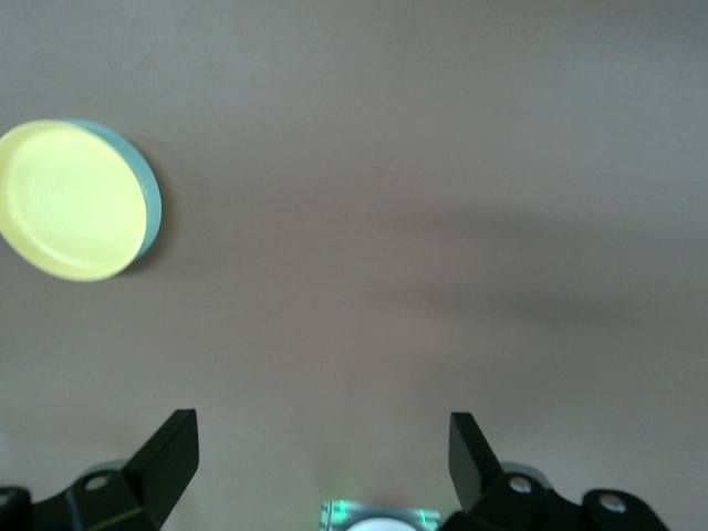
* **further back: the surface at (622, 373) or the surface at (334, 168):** the surface at (622, 373)
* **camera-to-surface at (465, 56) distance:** 18.4 inches
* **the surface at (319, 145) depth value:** 19.8 inches
